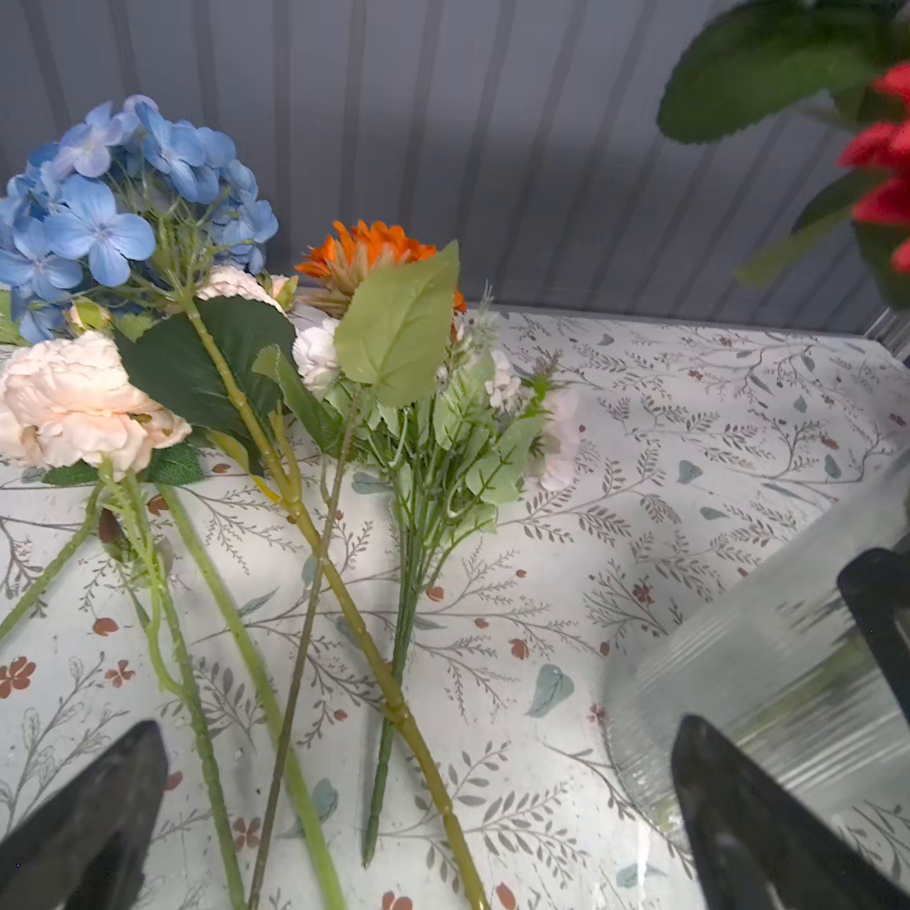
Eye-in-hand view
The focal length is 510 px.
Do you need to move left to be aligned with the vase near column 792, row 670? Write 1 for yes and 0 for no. 0
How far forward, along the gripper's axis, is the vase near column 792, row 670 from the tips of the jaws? 7.2 centimetres
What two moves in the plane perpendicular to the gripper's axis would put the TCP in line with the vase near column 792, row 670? right: 14.0 centimetres, down: 6.4 centimetres
